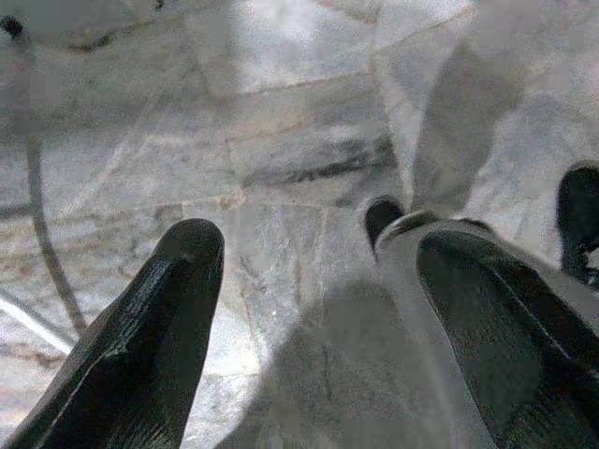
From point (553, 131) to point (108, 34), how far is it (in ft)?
2.474

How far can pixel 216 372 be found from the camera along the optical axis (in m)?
0.667

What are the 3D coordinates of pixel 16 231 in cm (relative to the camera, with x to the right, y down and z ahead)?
(-51.4, 1.4, 67.8)

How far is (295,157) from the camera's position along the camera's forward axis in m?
0.632

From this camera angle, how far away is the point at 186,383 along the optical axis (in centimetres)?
7.4

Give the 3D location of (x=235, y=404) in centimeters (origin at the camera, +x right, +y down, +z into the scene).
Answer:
(-11.8, 32.0, 66.8)

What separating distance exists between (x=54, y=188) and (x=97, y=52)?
24.7 cm

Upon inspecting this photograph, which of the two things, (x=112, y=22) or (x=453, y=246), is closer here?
(x=453, y=246)

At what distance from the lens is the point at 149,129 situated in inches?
25.41

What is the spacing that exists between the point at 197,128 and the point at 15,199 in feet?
1.173

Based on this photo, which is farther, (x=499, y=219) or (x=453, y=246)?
(x=499, y=219)

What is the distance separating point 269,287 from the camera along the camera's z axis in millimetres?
649

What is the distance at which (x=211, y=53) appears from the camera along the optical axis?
0.629 m

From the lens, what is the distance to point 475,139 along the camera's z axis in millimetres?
614

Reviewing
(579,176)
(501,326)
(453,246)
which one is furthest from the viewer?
(579,176)

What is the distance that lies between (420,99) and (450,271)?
589mm

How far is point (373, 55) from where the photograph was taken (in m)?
0.613

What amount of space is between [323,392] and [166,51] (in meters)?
0.639

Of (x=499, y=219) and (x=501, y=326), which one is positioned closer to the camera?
(x=501, y=326)

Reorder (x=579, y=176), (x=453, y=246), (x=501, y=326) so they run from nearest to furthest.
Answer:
(x=501, y=326) → (x=453, y=246) → (x=579, y=176)

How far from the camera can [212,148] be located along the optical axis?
25.20 inches

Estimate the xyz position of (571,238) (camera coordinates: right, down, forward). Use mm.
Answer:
(434, 23, 607)

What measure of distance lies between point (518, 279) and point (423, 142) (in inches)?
23.16
